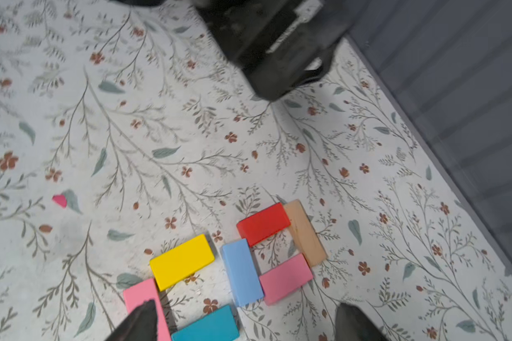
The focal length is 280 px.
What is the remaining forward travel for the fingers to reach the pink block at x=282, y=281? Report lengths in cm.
15.9
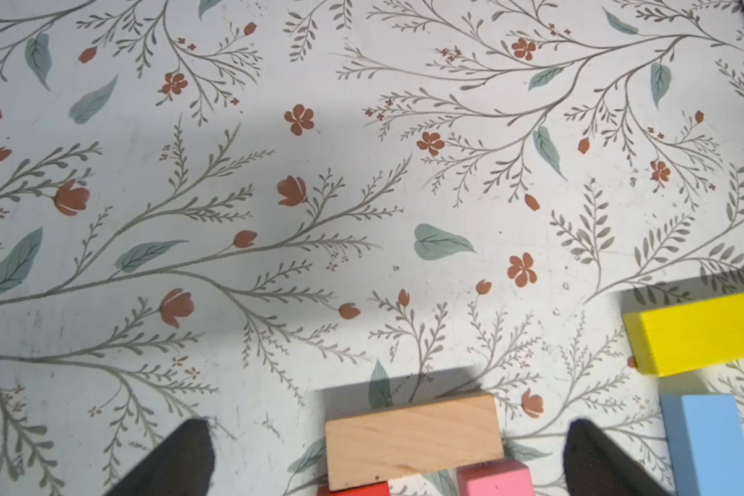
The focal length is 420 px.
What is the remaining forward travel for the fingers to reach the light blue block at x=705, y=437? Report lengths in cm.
6.2
